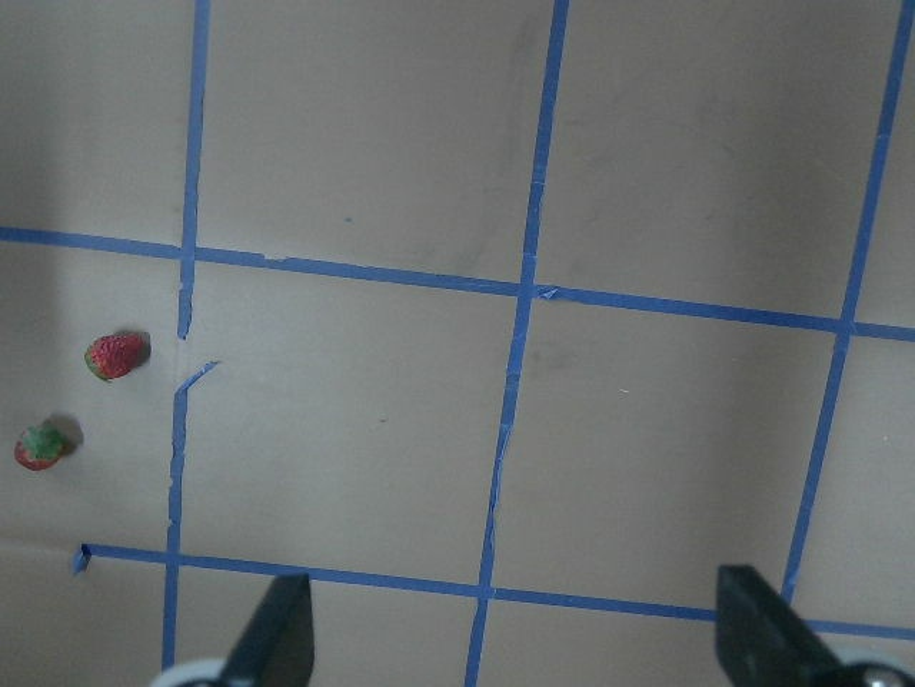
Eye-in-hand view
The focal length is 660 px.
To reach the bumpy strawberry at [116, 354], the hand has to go left.
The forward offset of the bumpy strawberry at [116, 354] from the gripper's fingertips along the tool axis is 30.6 centimeters.
